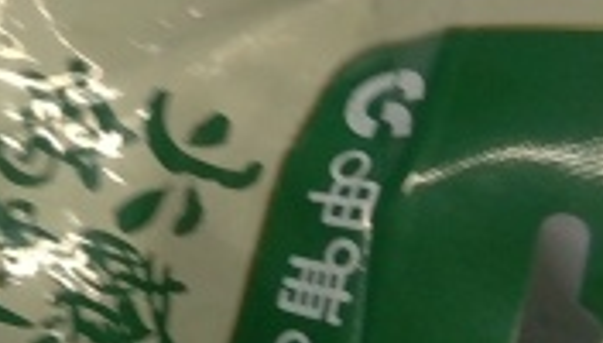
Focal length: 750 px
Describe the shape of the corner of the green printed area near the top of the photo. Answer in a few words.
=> Rounded or angled off
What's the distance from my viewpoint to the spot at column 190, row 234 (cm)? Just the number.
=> 11.2
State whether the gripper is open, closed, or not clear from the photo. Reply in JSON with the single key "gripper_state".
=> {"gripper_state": "not clear"}
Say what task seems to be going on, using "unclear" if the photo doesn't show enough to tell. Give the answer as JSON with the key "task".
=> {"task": "unclear"}
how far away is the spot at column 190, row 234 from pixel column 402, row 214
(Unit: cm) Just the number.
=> 3.4
